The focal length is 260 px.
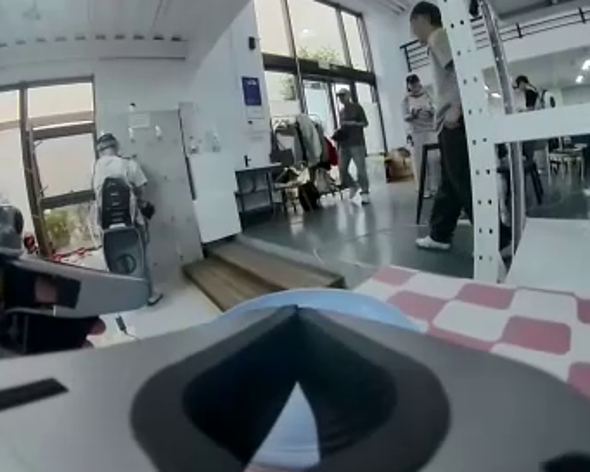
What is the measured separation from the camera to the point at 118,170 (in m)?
2.021

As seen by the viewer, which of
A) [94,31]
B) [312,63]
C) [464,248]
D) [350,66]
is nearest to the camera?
[464,248]

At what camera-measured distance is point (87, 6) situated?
1.462m

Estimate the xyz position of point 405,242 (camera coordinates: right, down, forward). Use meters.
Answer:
(0.844, 0.072, 1.926)

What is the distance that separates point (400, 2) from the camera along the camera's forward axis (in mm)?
4666

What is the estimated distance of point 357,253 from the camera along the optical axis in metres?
1.920

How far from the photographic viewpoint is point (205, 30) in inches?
92.13

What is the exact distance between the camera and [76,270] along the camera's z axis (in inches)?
5.89

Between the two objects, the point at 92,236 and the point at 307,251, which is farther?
the point at 92,236

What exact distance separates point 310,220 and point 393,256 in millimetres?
1556

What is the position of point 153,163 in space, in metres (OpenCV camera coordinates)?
(-1.529, -0.732, 2.538)

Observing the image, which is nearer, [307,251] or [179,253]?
[307,251]

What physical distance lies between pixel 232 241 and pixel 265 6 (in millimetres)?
4105

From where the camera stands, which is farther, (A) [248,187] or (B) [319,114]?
(B) [319,114]

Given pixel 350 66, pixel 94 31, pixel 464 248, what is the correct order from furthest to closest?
pixel 350 66
pixel 94 31
pixel 464 248

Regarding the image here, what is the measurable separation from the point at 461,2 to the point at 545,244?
2.258ft

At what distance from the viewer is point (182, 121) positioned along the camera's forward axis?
281.5cm

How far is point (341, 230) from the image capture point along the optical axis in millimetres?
2563

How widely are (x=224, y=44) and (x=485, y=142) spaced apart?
3915 mm

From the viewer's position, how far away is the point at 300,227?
297.5cm

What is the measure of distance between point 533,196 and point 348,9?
579.1 cm

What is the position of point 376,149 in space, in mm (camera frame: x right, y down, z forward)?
(1842, -1914, 5491)

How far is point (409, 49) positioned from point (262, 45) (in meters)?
4.165
